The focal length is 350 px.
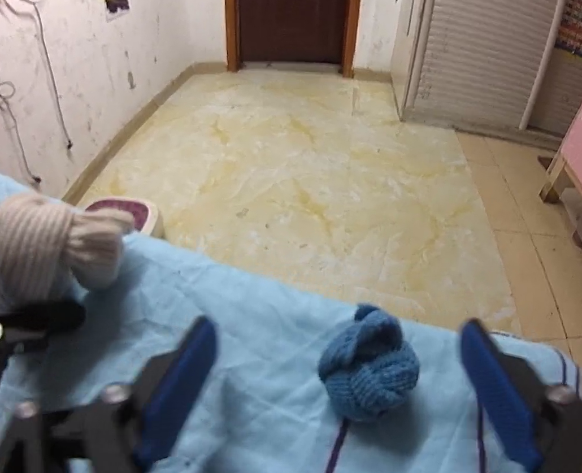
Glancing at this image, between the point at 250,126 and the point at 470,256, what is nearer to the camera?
the point at 470,256

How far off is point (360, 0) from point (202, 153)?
4.640ft

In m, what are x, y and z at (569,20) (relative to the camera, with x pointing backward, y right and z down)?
(-1.122, 1.427, -1.173)

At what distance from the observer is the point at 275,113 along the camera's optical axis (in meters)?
1.833

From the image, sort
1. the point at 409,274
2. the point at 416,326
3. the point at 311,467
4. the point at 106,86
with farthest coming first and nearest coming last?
the point at 106,86, the point at 409,274, the point at 416,326, the point at 311,467

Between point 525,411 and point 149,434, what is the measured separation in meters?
0.086

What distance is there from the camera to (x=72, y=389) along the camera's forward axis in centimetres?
12.0

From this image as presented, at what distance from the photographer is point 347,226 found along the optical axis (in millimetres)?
1240

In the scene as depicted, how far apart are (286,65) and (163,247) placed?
2433mm

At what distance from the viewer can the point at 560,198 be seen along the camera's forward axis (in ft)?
4.092

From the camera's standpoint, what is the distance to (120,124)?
1.619 m

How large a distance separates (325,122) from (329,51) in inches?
31.79

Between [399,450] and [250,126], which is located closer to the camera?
[399,450]

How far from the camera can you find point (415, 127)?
5.727ft

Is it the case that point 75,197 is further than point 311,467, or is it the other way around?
point 75,197

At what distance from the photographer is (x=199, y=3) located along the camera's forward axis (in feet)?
6.408

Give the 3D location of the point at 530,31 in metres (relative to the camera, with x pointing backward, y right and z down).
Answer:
(-1.229, 1.176, -1.061)

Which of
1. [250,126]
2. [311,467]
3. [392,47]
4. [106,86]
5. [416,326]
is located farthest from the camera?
[392,47]

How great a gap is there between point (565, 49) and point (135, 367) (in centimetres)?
218.1

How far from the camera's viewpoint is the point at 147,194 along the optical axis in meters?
1.390

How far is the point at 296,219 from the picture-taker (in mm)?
1271

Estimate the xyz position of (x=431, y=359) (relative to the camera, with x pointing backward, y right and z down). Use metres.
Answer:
(-0.128, 0.056, 0.051)

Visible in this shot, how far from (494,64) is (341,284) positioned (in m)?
1.416
